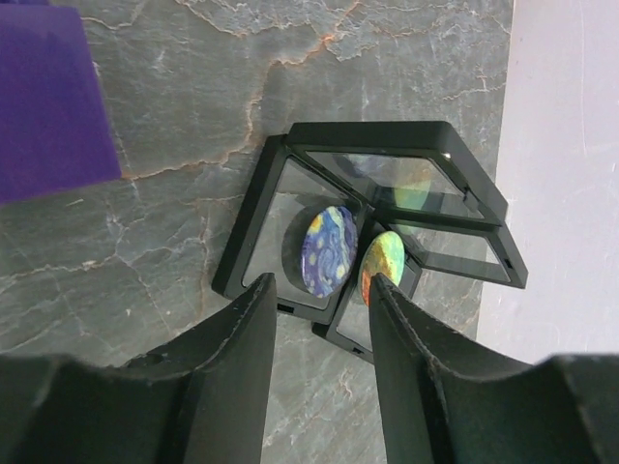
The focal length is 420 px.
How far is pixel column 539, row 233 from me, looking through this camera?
about 378 mm
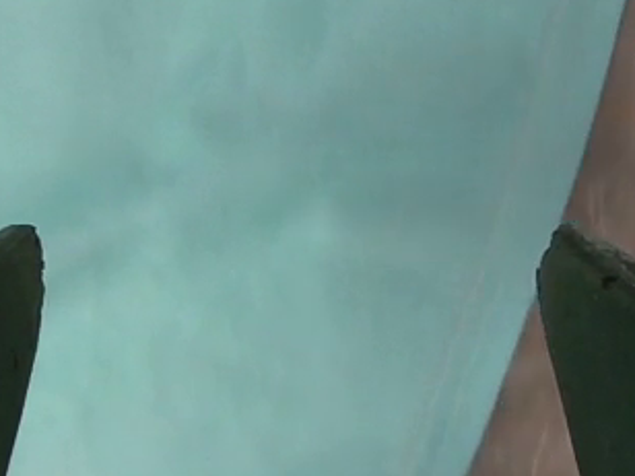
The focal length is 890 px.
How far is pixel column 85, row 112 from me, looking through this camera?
about 240 mm
